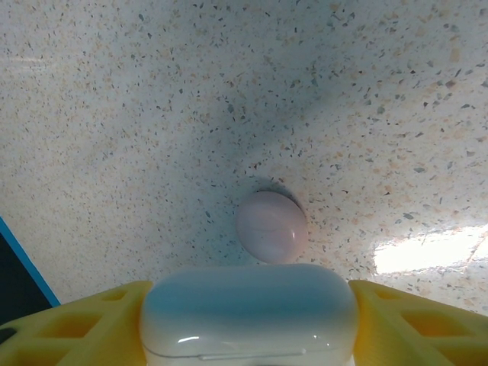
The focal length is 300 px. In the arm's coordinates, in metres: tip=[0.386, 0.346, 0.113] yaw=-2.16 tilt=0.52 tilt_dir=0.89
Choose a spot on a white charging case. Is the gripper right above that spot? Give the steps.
White charging case: pixel (260, 316)
Spot straight below the gripper: (249, 296)
Error right in the picture: about 0.012 m
Error up in the picture: about 0.011 m, after correcting for the viewing angle (in raw pixels, the point is below the landing spot)
Picture right, in the arm's axes = (cos(yaw), sin(yaw)) = (cos(-2.16), sin(-2.16)) = (-0.556, -0.831)
Picture up, in the arm's axes = (-sin(yaw), cos(yaw)) = (0.831, -0.556)
Move = error right * picture right + error up * picture up = 0.012 * (-0.556, -0.831) + 0.011 * (0.831, -0.556) = (0.002, -0.016) m
Target = tip + move = (0.386, 0.346) + (0.002, -0.016) = (0.388, 0.330) m
Length of the move = sqrt(0.002^2 + (-0.016)^2) = 0.016 m
Lined up (within 0.02 m)? 0.016 < 0.02, so yes
